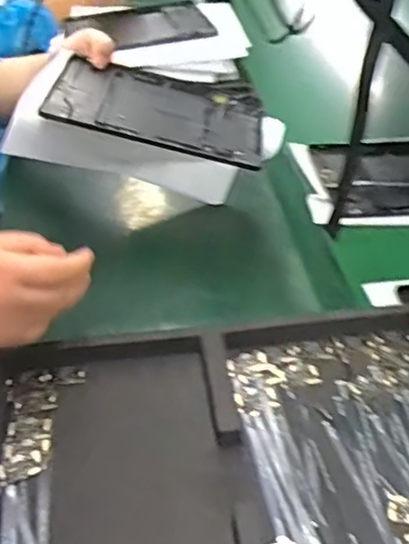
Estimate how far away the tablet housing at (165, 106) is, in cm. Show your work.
Endpoints: (52, 83), (263, 136)
Actual size ≈ 24.3 cm
Size in pixels = √((263 - 52)² + (136 - 83)²) = 218 px
Focal length ≈ 620 px
Depth = focal length · actual size / size in pixels = 620 · 24.3 / 218 = 69.1 cm
